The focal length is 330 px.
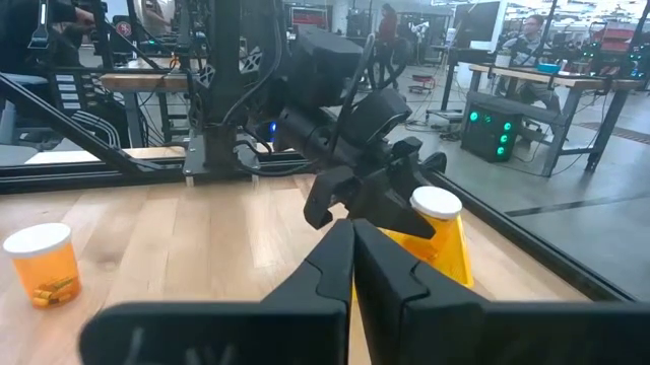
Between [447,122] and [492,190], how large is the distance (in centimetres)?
182.4

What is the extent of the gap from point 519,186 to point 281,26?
3.091m

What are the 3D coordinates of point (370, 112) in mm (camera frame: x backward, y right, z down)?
(-313, 45, -66)

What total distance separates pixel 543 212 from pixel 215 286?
9.098 feet

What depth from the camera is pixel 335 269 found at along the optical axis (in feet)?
0.224

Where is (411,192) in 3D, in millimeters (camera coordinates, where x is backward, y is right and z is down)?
(-351, 95, 12)

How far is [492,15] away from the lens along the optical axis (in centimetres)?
375.1

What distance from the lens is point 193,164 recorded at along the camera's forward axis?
1.823 feet

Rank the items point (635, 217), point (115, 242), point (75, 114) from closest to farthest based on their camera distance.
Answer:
point (115, 242) → point (75, 114) → point (635, 217)

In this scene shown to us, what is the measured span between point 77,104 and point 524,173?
137.95 inches

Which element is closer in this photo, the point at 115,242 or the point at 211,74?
the point at 115,242

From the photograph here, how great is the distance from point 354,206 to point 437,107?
4.813 meters

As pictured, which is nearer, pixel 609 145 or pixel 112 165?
pixel 112 165

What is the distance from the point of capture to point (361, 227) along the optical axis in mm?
94

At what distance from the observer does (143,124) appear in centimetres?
159.3

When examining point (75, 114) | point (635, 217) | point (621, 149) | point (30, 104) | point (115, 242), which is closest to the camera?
point (115, 242)

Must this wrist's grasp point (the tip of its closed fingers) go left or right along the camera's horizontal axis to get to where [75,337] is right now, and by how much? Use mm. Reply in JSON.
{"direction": "left", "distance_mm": 219}

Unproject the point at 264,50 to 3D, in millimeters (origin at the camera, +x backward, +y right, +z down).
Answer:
(-381, -69, -154)

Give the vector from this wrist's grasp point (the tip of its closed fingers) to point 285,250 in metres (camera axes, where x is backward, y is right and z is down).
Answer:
(-0.286, -0.056, 0.067)

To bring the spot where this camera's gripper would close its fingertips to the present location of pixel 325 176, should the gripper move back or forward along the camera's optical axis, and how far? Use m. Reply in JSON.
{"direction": "forward", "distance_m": 0.164}

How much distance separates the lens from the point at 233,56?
1.540 feet

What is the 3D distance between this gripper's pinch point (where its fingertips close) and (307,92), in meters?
0.255

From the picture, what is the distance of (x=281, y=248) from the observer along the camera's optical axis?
39.7 centimetres

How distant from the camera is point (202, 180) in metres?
0.546

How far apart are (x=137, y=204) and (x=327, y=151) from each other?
1.038ft

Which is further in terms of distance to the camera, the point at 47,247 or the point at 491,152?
the point at 491,152

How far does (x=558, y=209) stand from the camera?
2.494 meters
